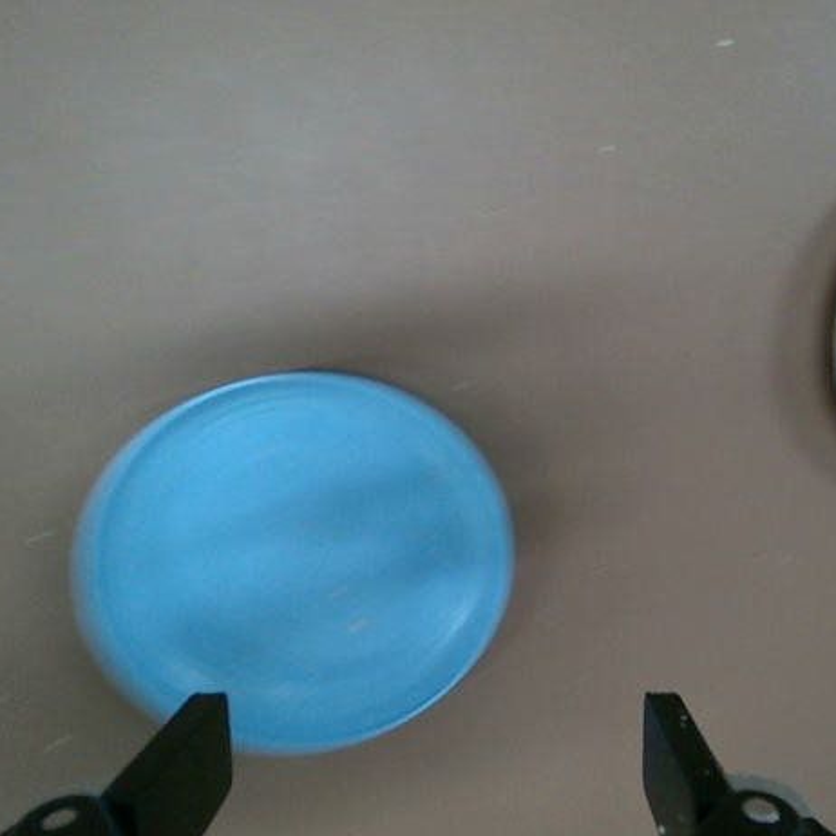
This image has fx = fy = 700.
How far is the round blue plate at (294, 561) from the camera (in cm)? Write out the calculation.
Real size ≈ 21.9 cm
Opposite edges: (71, 563), (513, 563)
Apparent size = 513 − 71 = 442 px
Distance = focal length × real size / apparent size = 700 × 21.9 / 442 = 34.7 cm
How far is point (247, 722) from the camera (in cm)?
36.3
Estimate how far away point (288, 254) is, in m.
0.32
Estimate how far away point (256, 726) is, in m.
0.36
